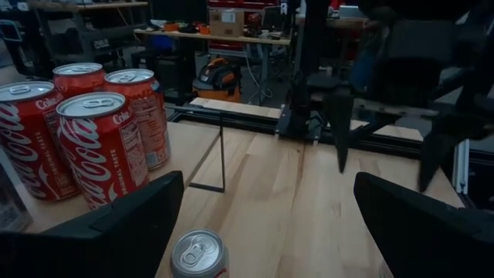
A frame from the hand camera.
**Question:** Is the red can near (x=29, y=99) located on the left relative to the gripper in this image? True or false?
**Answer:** true

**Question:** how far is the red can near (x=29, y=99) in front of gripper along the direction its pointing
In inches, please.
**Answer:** 5 inches

